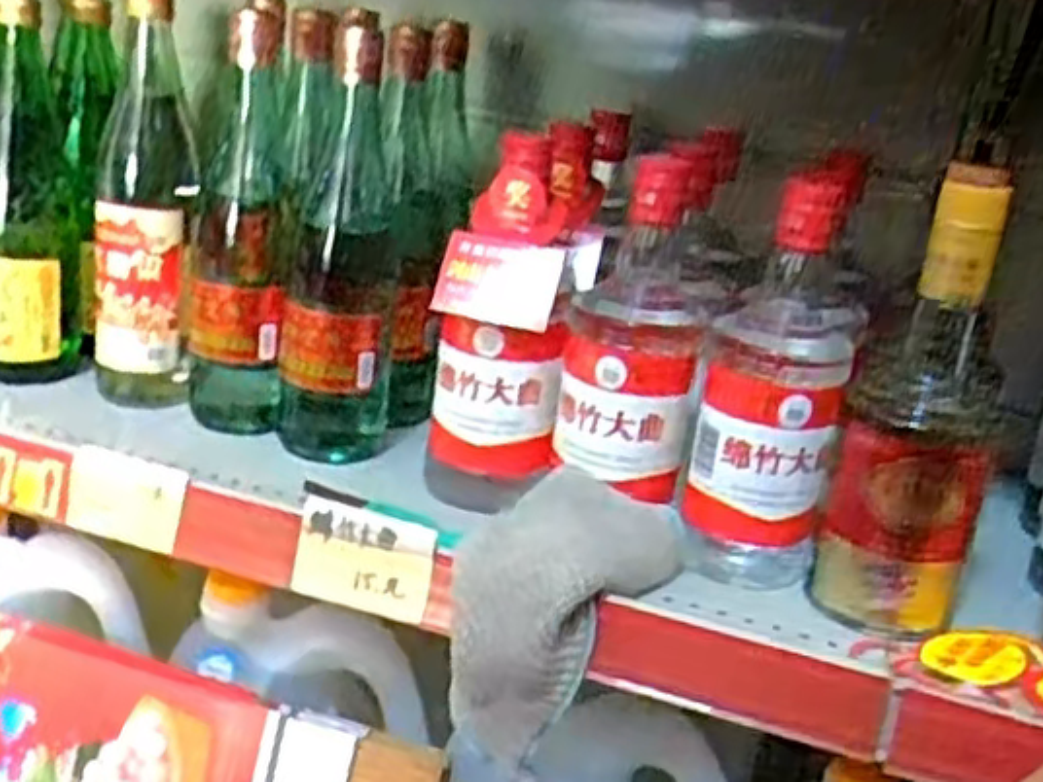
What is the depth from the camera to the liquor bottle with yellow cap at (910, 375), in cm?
60.3
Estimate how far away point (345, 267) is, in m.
0.67
